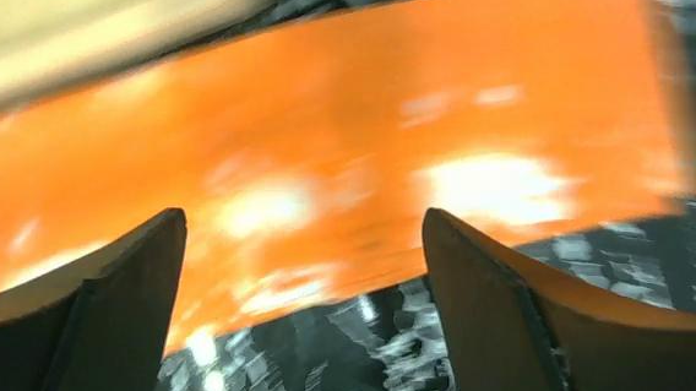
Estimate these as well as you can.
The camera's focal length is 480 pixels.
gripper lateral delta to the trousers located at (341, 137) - 2.2 centimetres right
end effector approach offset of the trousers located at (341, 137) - 11.9 centimetres
